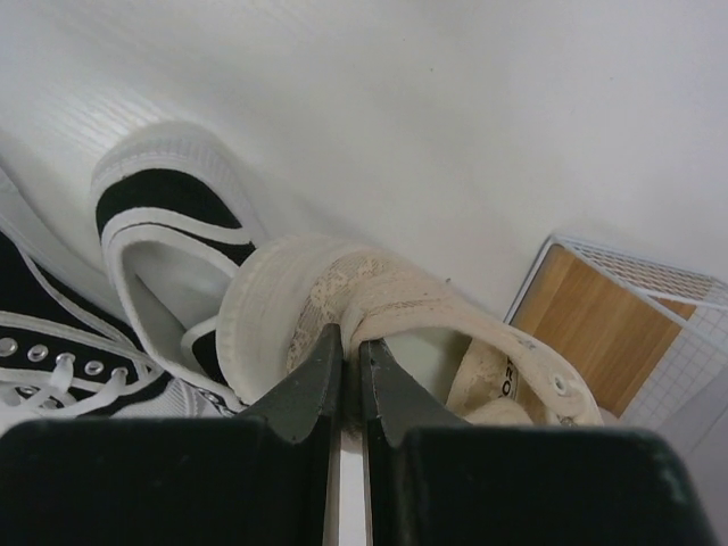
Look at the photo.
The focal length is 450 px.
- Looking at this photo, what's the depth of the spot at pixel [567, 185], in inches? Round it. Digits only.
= 13
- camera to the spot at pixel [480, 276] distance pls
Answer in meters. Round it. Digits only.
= 0.35
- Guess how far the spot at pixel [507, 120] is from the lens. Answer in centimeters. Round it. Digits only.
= 29
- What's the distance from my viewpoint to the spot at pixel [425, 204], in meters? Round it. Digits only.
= 0.31
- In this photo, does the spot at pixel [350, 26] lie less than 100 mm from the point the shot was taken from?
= no
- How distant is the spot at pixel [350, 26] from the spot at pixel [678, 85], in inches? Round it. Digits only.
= 9
